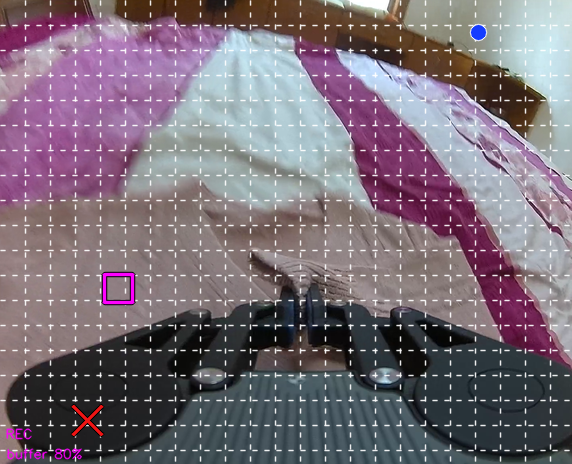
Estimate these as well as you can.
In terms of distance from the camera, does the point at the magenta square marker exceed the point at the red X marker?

Yes.

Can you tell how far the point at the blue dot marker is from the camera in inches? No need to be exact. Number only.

75

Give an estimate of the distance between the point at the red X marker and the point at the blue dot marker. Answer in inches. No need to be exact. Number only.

129

